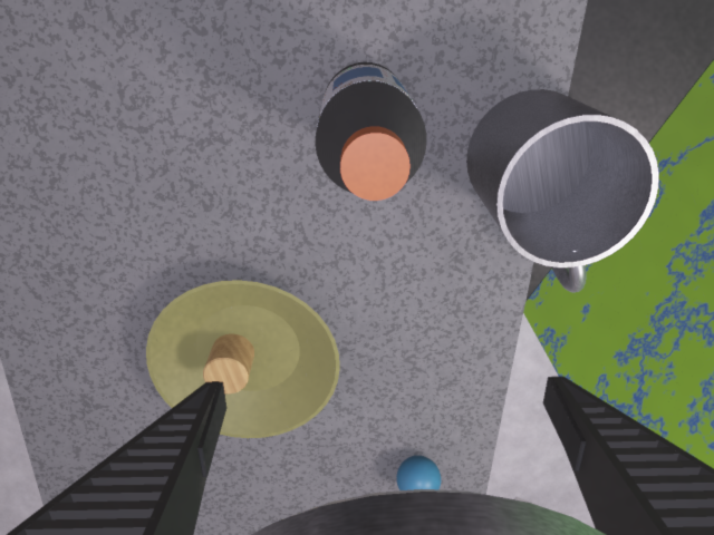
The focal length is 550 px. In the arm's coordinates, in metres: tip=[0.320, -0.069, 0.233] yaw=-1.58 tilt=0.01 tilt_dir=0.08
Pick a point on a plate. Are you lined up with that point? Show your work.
Plate: at (278, 362)
Where the gripper would land: (362, 156)
Gap right in the picture: about -0.068 m
Gap up in the picture: about -0.171 m
Picture right, in the arm's axes = (cos(yaw), sin(yaw)) = (cos(-1.58), sin(-1.58)) = (-0.009, -1.000)
Picture up, in the arm's axes = (-sin(yaw), cos(yaw)) = (1.000, -0.009)
Move = gap right * picture right + gap up * picture up = -0.068 * (-0.009, -1.000) + (-0.171) * (1.000, -0.009) = (-0.170, 0.070) m
Goal = tip + move = (0.320, -0.069) + (-0.170, 0.070) = (0.150, 0.001) m
Length of the move = sqrt((-0.170)^2 + 0.070^2) = 0.184 m
Lined up (within 0.02 m)? 0.184 >= 0.02, so no
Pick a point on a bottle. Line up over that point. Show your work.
Bottle: at (369, 132)
Where the gripper would land: (362, 156)
Gap right in the picture: about 0.000 m
Gap up in the picture: about 0.049 m
Picture right, in the arm's axes = (cos(yaw), sin(yaw)) = (cos(-1.58), sin(-1.58)) = (-0.009, -1.000)
Picture up, in the arm's axes = (-sin(yaw), cos(yaw)) = (1.000, -0.009)
Move = gap right * picture right + gap up * picture up = 0.000 * (-0.009, -1.000) + 0.049 * (1.000, -0.009) = (0.049, 0.000) m
Goal = tip + move = (0.320, -0.069) + (0.049, 0.000) = (0.369, -0.069) m
Length of the move = sqrt(0.049^2 + 0.000^2) = 0.049 m
Lined up before the move (within 0.02 m)? 0.049 >= 0.02, so no
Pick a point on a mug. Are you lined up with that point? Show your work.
Mug: at (561, 180)
Where the gripper would land: (362, 156)
Gap right in the picture: about 0.141 m
Gap up in the picture: about -0.016 m
Picture right, in the arm's axes = (cos(yaw), sin(yaw)) = (cos(-1.58), sin(-1.58)) = (-0.009, -1.000)
Picture up, in the arm's axes = (-sin(yaw), cos(yaw)) = (1.000, -0.009)
Move = gap right * picture right + gap up * picture up = 0.141 * (-0.009, -1.000) + (-0.016) * (1.000, -0.009) = (-0.017, -0.141) m
Goal = tip + move = (0.320, -0.069) + (-0.017, -0.141) = (0.303, -0.210) m
Length of the move = sqrt((-0.017)^2 + (-0.141)^2) = 0.142 m
Lined up (within 0.02 m)? 0.142 >= 0.02, so no
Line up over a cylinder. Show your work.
Cylinder: at (230, 362)
Where the gripper would land: (362, 156)
Gap right in the picture: about -0.099 m
Gap up in the picture: about -0.146 m
Picture right, in the arm's axes = (cos(yaw), sin(yaw)) = (cos(-1.58), sin(-1.58)) = (-0.009, -1.000)
Picture up, in the arm's axes = (-sin(yaw), cos(yaw)) = (1.000, -0.009)
Move = gap right * picture right + gap up * picture up = -0.099 * (-0.009, -1.000) + (-0.146) * (1.000, -0.009) = (-0.145, 0.100) m
Goal = tip + move = (0.320, -0.069) + (-0.145, 0.100) = (0.175, 0.031) m
Length of the move = sqrt((-0.145)^2 + 0.100^2) = 0.176 m
Lined up before the move (within 0.02 m)? 0.176 >= 0.02, so no
